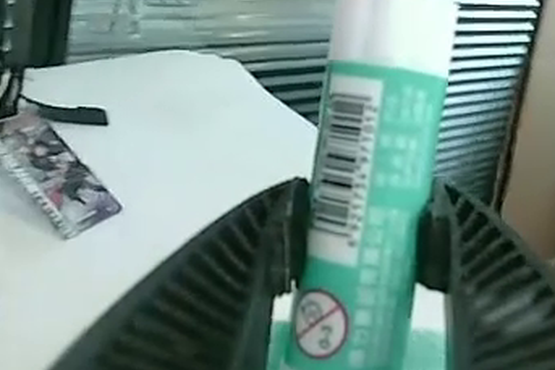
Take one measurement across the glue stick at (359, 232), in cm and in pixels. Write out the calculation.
True span ≈ 1.9 cm
Endpoints: (312, 225), (414, 241)
Span in the image = √((414 - 312)² + (241 - 225)²) = 103 px
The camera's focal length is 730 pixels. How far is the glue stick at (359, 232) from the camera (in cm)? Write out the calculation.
Distance from the camera = focal length · true span / span in the image = 730 · 1.9 / 103 = 13.5 cm
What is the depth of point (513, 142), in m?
1.15
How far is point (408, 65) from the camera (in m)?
0.13
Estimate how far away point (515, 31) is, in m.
1.20
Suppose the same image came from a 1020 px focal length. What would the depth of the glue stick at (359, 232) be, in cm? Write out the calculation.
Distance from the camera = focal length · true span / span in the image = 1020 · 1.9 / 103 = 18.8 cm
